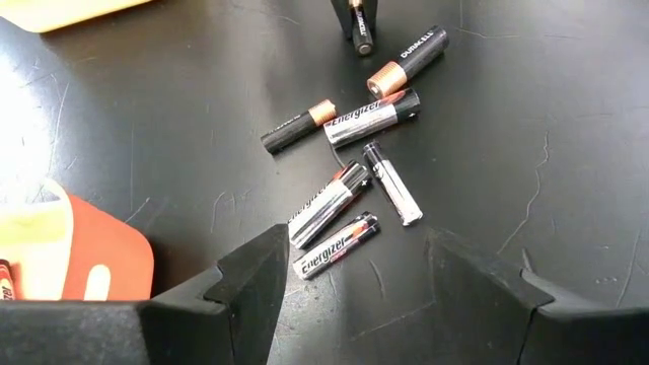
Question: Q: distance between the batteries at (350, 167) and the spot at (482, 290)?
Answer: 10.0 centimetres

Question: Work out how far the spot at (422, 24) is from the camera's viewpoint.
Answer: 19.9 centimetres

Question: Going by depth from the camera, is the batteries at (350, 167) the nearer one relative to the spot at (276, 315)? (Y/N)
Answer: N

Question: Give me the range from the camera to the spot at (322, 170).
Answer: 17.6 centimetres

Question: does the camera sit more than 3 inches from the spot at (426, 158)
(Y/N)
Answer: Y

